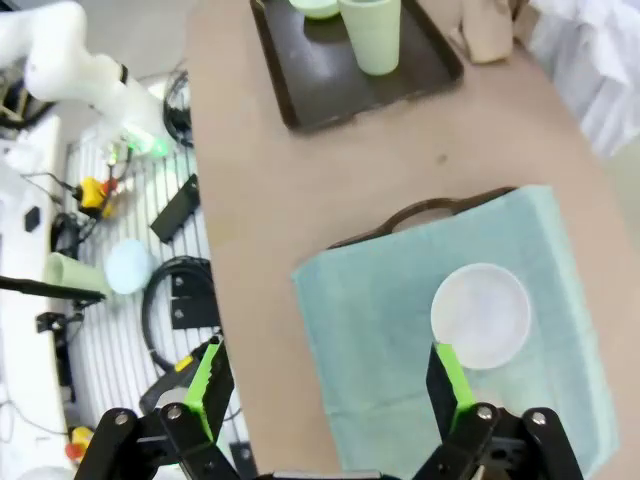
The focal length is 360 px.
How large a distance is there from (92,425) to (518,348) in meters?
0.872

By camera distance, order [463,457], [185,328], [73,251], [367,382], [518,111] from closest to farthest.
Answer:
1. [463,457]
2. [367,382]
3. [518,111]
4. [185,328]
5. [73,251]

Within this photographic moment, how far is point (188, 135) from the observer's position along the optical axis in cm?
72.8

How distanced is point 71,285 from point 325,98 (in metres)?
0.565

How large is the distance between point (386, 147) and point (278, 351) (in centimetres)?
31.4

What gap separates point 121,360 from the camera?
0.671m

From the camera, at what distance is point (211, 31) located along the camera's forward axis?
630mm

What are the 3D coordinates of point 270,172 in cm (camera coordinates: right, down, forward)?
(-8.0, -11.2, 52.1)

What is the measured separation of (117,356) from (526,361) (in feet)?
2.498

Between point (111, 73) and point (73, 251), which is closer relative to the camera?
point (111, 73)

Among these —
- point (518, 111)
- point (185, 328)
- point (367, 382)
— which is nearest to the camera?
point (367, 382)

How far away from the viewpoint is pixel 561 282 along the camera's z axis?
377mm

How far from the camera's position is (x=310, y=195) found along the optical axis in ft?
1.635

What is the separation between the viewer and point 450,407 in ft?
0.339

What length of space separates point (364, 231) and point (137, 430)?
40.7cm

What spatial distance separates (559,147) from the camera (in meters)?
0.434

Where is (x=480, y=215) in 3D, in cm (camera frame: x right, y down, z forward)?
(19.5, -4.2, 42.7)

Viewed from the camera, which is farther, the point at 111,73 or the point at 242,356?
the point at 111,73

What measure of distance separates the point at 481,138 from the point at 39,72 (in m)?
0.704

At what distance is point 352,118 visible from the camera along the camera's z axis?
512 millimetres

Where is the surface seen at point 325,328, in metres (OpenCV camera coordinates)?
(0.000, 0.097, 0.435)

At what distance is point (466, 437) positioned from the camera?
0.268ft

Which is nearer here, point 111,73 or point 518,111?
point 518,111
